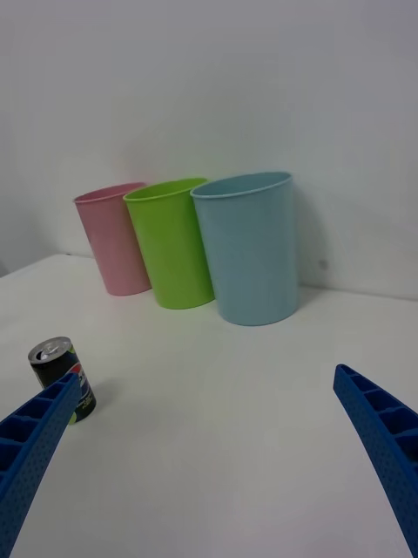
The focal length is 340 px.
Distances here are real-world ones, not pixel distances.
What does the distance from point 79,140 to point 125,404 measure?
70.1 cm

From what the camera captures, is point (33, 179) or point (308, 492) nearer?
point (308, 492)

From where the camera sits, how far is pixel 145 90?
0.681m

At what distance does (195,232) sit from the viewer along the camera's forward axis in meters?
0.615

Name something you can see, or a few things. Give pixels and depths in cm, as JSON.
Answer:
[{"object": "light blue bin", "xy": [247, 248], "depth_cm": 51.2}]

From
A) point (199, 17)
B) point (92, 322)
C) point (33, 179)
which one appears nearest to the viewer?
point (199, 17)

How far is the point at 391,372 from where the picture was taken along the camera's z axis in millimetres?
420

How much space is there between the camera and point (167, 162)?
28.84 inches

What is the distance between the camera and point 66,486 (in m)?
0.360

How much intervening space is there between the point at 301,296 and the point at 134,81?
54.3cm

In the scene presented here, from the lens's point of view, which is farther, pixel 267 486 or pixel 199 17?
pixel 199 17

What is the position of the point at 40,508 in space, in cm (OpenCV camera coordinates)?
(-16.6, 22.9, 34.1)

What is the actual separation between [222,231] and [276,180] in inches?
5.93

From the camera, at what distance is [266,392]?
0.430 metres

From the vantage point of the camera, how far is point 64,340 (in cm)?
43.5

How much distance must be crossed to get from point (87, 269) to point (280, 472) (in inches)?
32.31

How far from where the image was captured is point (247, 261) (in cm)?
52.2

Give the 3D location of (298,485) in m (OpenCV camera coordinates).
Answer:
(0.086, 0.189, 0.315)
